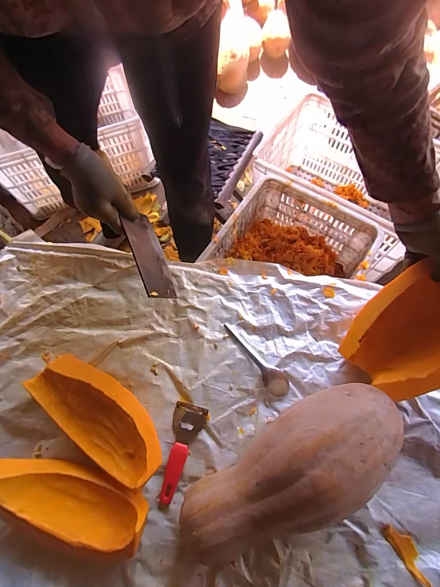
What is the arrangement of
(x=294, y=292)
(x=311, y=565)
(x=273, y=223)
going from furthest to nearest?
(x=273, y=223) → (x=294, y=292) → (x=311, y=565)

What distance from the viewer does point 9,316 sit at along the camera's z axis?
22.56 inches

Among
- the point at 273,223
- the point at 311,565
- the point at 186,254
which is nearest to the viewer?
the point at 311,565

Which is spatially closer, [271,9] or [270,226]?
[270,226]

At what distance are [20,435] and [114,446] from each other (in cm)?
17.7

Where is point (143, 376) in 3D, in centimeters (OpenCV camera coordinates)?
(-14.1, 15.3, 53.7)

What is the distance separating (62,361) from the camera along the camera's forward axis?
0.496 meters

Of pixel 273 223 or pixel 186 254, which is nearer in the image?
pixel 186 254

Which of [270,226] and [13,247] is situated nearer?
[13,247]

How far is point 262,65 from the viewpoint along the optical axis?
140.4 cm

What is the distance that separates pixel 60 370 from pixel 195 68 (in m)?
0.558

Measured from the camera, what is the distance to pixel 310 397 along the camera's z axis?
1.433 ft

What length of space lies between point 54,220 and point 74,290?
26.59 inches

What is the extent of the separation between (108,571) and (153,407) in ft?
0.742

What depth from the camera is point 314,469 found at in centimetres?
35.5

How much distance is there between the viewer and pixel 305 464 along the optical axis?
35.9cm

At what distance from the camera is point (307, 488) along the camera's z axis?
353 mm

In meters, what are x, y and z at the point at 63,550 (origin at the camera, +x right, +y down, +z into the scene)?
(-0.237, 0.389, 0.441)

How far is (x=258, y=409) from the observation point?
0.516m

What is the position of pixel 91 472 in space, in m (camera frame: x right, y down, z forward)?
(-0.213, 0.295, 0.481)

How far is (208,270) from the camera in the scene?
0.620 m

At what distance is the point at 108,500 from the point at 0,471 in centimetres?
16.8

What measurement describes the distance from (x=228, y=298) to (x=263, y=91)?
127.8 cm
